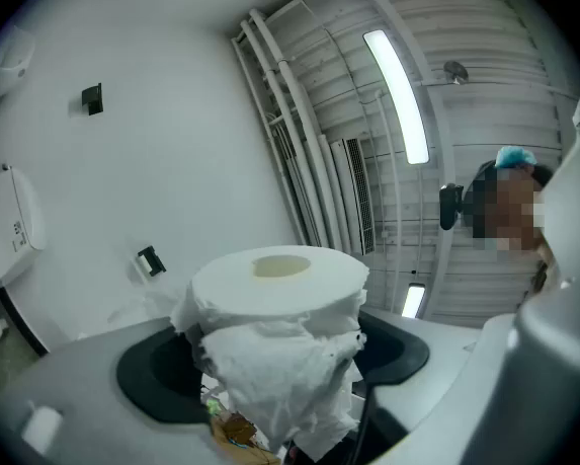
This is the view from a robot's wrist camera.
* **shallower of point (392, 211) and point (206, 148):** point (206, 148)
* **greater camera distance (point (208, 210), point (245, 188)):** point (245, 188)
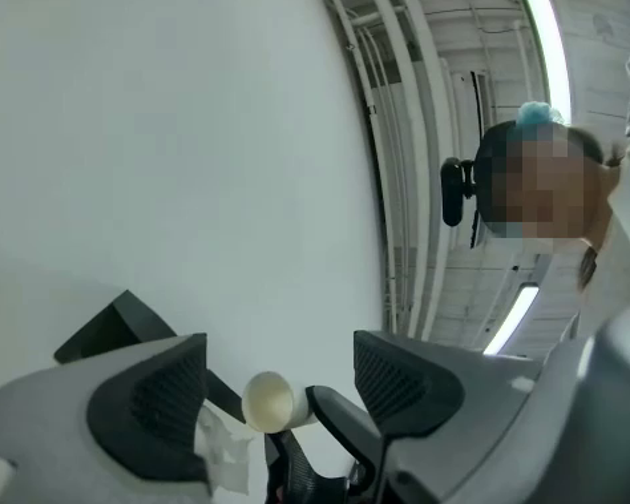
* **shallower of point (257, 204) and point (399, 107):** point (257, 204)
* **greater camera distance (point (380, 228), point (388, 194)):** point (380, 228)
